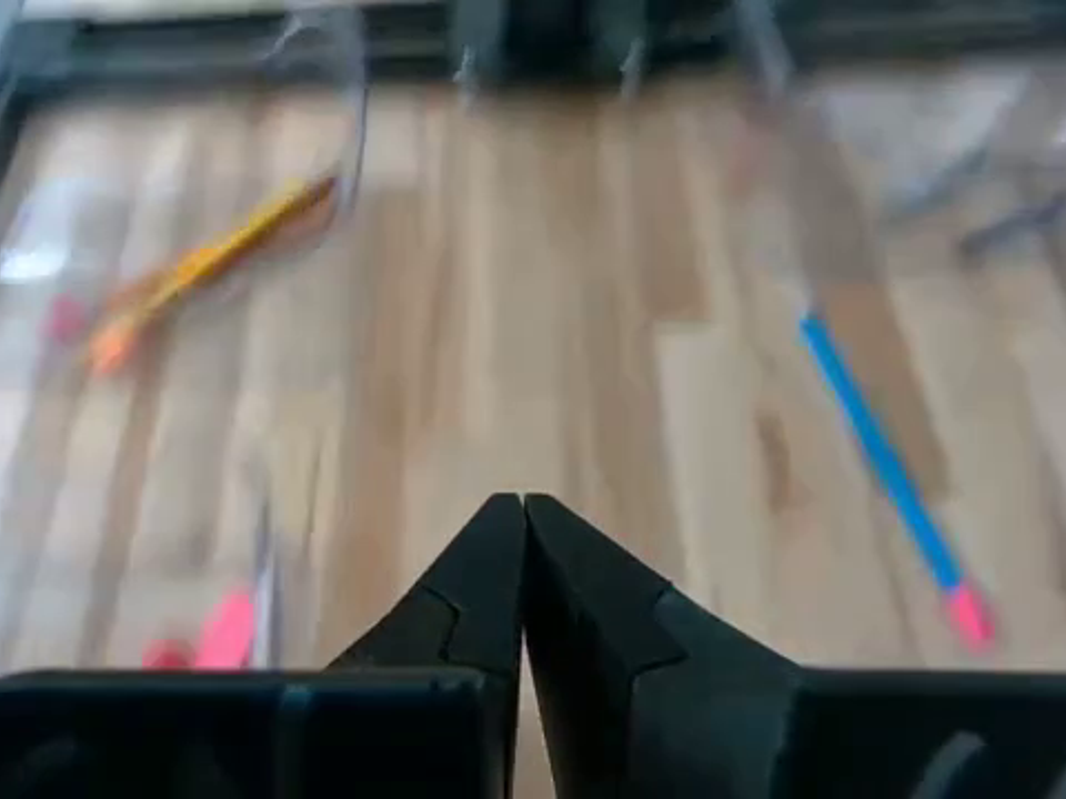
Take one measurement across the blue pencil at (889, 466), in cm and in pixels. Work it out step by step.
Real span ~ 17.7 cm
Endpoints: (808, 312), (982, 642)
Span in pixels = sqrt((982 - 808)**2 + (642 - 312)**2) = 373 px
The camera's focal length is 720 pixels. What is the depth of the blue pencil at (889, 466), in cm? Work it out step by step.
Distance = focal length * real span / span in pixels = 720 * 17.7 / 373 = 34.2 cm
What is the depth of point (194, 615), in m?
0.34
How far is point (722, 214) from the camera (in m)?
0.43
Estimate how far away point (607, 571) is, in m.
0.08
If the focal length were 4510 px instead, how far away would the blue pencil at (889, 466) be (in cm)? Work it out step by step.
Distance = focal length * real span / span in pixels = 4510 * 17.7 / 373 = 214.0 cm
